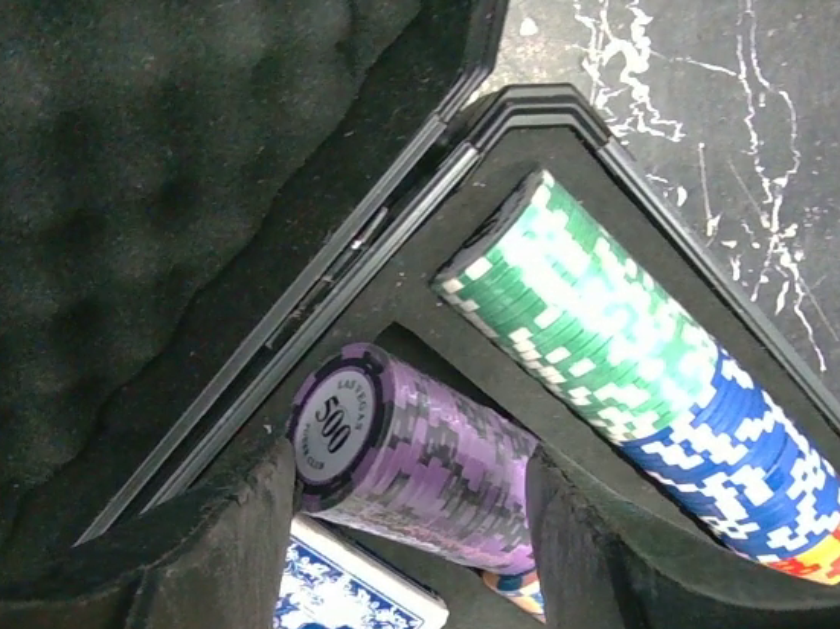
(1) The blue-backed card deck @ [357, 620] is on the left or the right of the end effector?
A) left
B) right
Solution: A)
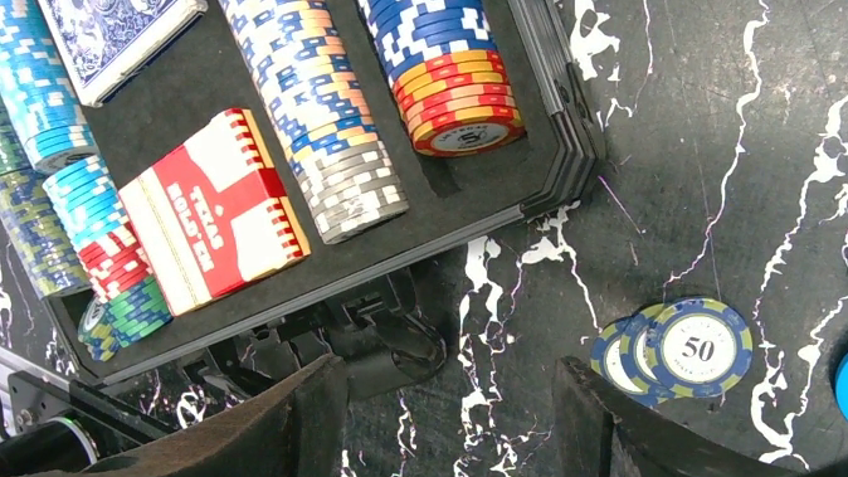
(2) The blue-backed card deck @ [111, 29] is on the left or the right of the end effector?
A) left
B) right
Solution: A)
